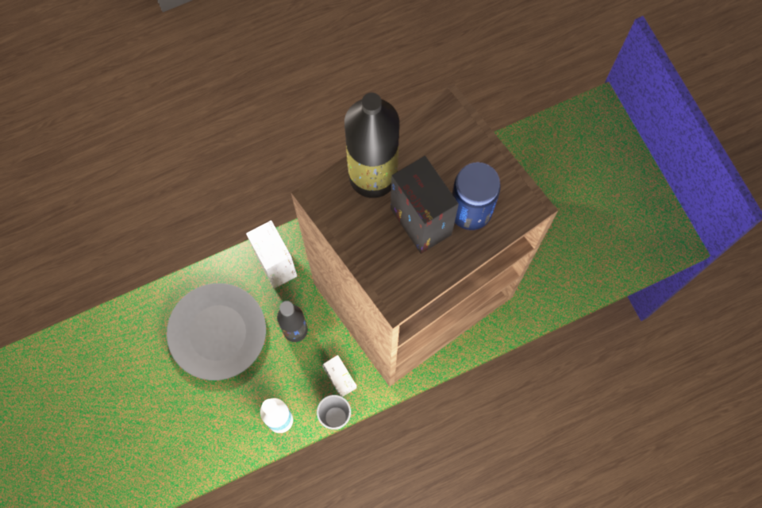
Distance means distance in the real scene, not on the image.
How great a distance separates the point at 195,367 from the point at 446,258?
84.5 centimetres

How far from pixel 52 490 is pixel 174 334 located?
44.5cm

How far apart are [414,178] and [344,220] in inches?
8.23

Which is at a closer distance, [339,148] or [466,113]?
[466,113]

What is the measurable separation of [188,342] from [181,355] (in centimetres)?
3.7

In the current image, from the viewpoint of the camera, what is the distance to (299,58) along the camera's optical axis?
3.362 meters

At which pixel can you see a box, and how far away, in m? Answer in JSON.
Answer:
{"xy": [272, 254], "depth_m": 2.257}

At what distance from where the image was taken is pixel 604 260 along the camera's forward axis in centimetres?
243.5

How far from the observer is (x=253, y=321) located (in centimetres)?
237.9

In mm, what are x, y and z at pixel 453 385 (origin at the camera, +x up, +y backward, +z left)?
(-402, -3050, -222)

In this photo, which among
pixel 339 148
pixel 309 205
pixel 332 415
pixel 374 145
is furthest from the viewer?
pixel 339 148

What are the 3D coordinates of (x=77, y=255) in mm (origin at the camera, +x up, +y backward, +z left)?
(-6, -3165, 965)

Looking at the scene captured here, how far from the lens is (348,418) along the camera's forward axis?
7.302ft

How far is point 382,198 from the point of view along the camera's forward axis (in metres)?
1.790

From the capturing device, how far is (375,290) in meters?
1.742

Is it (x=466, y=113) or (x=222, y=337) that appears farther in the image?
(x=222, y=337)

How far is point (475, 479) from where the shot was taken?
9.744 feet

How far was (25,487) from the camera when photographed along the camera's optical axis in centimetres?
228.2
